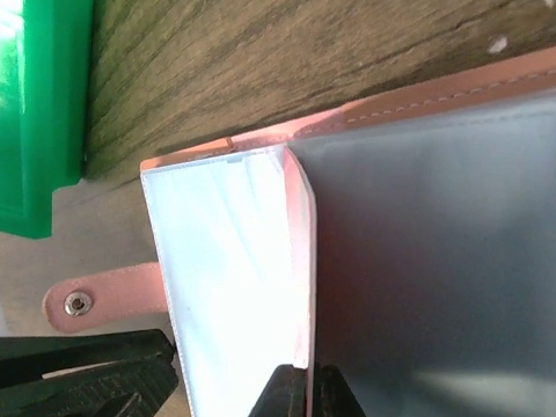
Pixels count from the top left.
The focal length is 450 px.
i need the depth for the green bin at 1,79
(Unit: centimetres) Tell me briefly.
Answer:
The camera is 17.6 cm from the green bin at 1,79.
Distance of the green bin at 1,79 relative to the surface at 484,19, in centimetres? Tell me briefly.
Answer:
About 17.2 cm, straight-line.
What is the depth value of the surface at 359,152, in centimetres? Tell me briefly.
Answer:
It's 9.6 cm away.
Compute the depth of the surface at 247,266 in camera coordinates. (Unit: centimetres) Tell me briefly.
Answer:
13.0 cm, roughly.
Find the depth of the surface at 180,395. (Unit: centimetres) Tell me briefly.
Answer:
20.5 cm.
